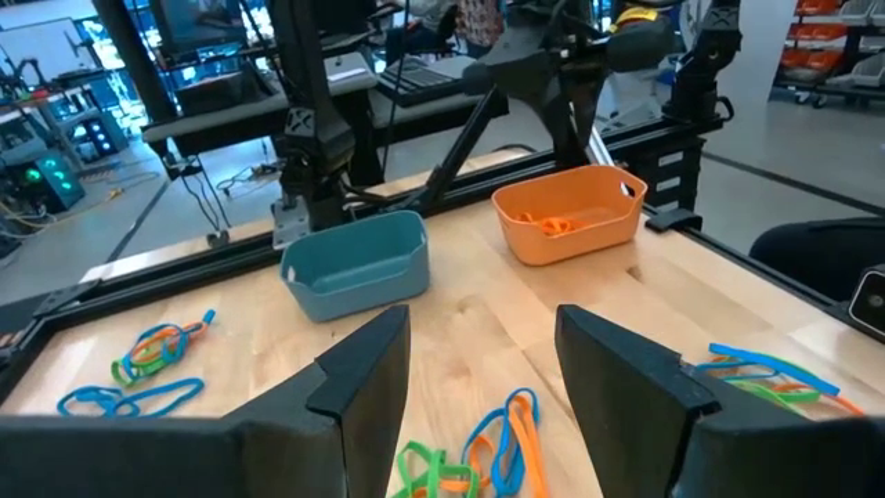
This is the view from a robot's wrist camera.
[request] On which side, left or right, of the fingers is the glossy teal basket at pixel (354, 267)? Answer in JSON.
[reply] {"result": "left"}
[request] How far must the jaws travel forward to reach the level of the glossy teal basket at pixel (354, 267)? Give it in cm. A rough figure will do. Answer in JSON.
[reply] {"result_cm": 40}
